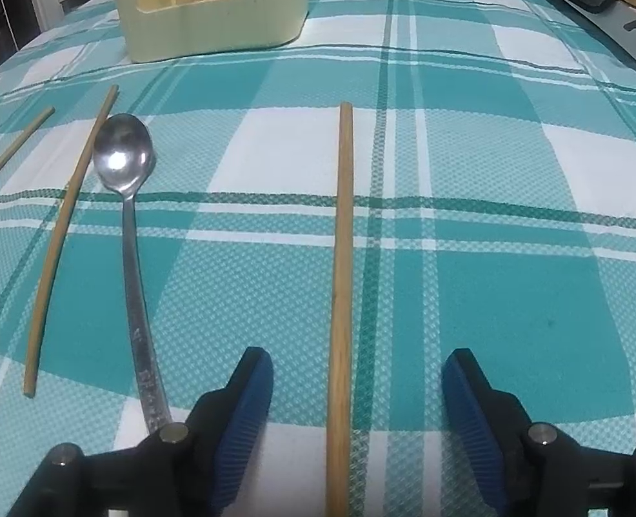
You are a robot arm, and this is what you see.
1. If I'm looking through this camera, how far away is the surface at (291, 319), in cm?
Maybe 13.4 centimetres.
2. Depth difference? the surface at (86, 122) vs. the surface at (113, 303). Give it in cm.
9.4 centimetres more distance.
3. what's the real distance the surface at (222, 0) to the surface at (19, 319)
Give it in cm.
My estimate is 25.2 centimetres.
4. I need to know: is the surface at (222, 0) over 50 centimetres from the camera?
no
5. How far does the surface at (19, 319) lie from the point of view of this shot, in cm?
Looks like 13.8 centimetres.
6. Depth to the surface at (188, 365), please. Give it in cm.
12.5 centimetres or so.
